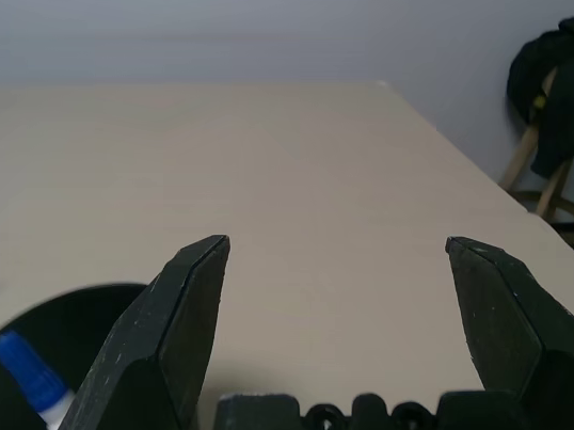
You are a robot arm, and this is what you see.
**Question:** the depth at point (84, 81) in m?
**Answer:** I'd say 1.257 meters.

**Question:** Let me check the distance from the white pen near (33, 388) to point (402, 162). I need it in m.
**Answer:** Somewhere around 0.514 meters.

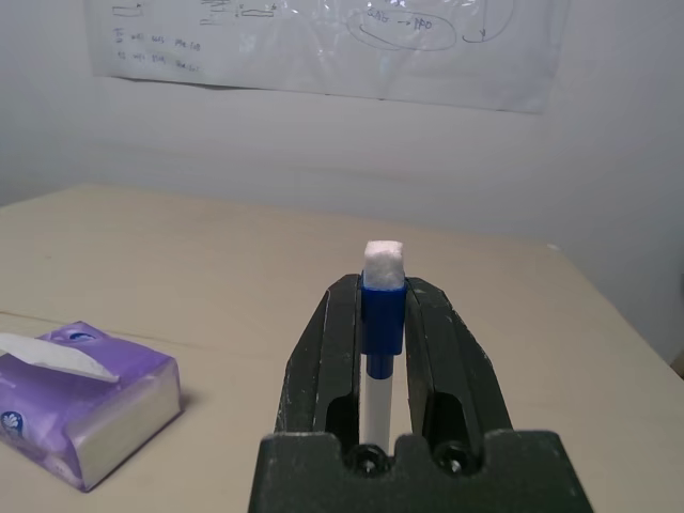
**Question:** the depth at the marker near (383, 309) in m?
**Answer:** I'd say 0.122 meters.

**Question:** Let me check the distance from point (313, 193) to the marker near (383, 309). I need it in m.
**Answer:** Somewhere around 1.265 meters.

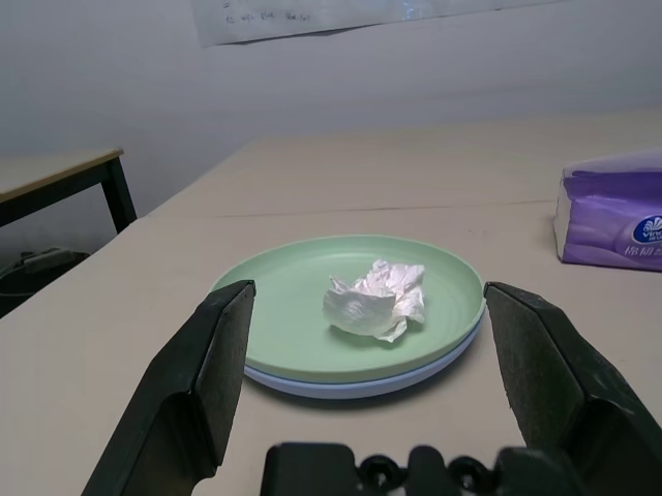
**Question:** the depth at the pale blue plate near (361, 385) in m?
**Answer:** I'd say 0.211 meters.

**Question:** Let me check the distance from the pale blue plate near (361, 385) to point (659, 161). I need it in m.
**Answer:** Somewhere around 0.296 meters.

